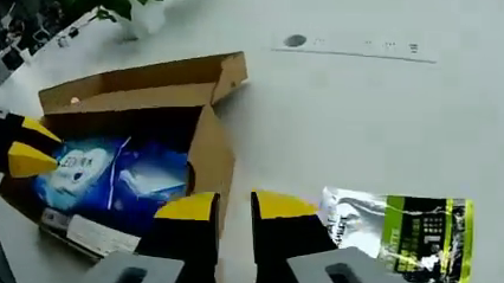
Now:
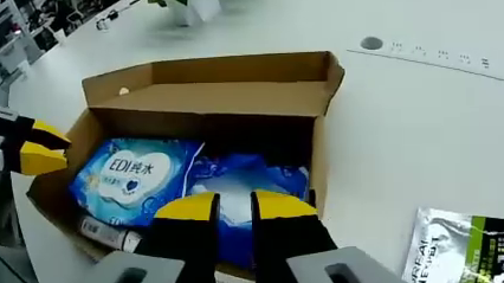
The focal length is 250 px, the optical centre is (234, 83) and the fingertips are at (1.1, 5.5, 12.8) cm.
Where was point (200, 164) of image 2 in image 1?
[128, 154]
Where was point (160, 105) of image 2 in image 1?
[98, 107]
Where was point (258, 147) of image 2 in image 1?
[171, 137]
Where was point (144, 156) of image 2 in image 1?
[89, 152]
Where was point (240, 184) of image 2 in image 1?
[155, 167]
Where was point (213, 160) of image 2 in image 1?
[137, 150]
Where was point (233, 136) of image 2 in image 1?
[152, 129]
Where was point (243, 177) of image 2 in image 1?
[157, 161]
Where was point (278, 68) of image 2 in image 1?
[201, 70]
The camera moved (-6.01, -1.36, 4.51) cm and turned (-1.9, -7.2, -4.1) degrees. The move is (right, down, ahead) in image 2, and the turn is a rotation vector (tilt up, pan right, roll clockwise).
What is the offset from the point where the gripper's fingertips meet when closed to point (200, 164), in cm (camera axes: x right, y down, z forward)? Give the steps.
In image 1: (128, 154)
Lens distortion: too large to triangulate
Estimated depth ~ 22.0 cm
Right of the camera ~ -3.1 cm
Down from the camera ~ 7.5 cm
Offset = (right, down, depth) - fingertips = (-3.1, 7.5, 22.0) - (1.1, 5.5, 12.8) = (-4.2, 2.0, 9.2) cm
Would closing now pinch that exact spot? no
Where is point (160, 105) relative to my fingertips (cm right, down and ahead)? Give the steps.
In image 1: (98, 107)
Lens distortion: too large to triangulate
Estimated depth ~ 26.1 cm
Right of the camera ~ -8.0 cm
Down from the camera ~ 2.4 cm
Offset = (right, down, depth) - fingertips = (-8.0, 2.4, 26.1) - (1.1, 5.5, 12.8) = (-9.1, -3.1, 13.3) cm
Would closing now pinch that exact spot? no
